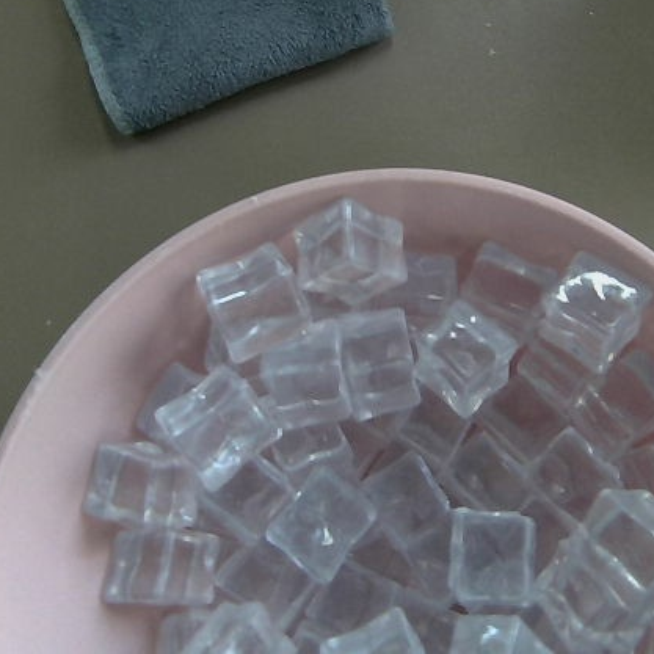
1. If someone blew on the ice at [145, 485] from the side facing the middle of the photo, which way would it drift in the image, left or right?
left
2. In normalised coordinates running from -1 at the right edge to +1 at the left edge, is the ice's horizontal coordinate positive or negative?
positive
